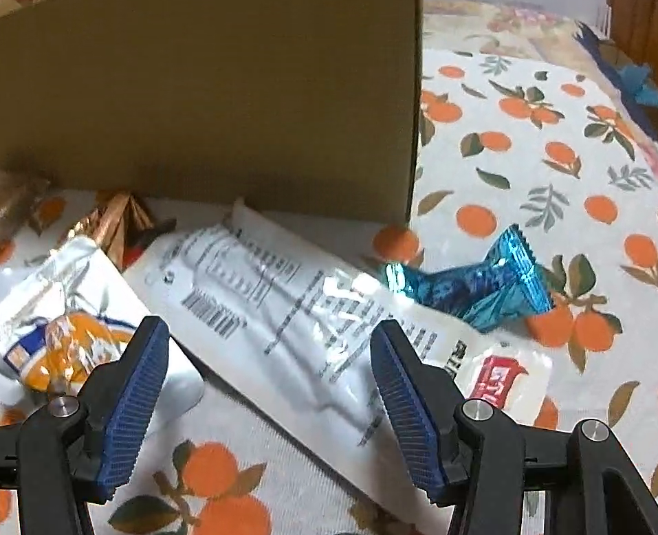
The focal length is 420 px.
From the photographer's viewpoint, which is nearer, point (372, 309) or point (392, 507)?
point (392, 507)

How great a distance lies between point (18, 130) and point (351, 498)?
258 mm

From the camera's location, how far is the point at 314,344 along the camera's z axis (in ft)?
0.470

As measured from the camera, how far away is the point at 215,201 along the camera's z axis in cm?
21.0

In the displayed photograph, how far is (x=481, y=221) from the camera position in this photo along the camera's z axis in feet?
0.636

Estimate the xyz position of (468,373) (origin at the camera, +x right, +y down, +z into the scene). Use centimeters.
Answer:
(5.0, 3.8, 14.1)

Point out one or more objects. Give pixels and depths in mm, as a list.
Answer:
- teal wrapper (474, 285): 152 mm
- box (211, 69): 145 mm
- orange-white bag (60, 322): 142 mm
- long white packet (315, 309): 151 mm
- copper wrapper (116, 216): 185 mm

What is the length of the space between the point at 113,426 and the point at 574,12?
2.384 metres

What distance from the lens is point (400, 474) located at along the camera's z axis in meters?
0.120

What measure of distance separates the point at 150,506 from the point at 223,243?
0.106 m

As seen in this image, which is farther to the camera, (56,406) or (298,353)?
(298,353)

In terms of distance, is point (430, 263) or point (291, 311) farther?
point (430, 263)

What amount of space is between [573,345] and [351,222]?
115 mm

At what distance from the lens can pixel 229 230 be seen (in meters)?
0.173

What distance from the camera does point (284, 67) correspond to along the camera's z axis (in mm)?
140

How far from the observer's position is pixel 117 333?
147mm

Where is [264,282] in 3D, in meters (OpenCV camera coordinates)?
(-0.024, 0.006, 0.157)

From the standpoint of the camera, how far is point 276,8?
12.1cm
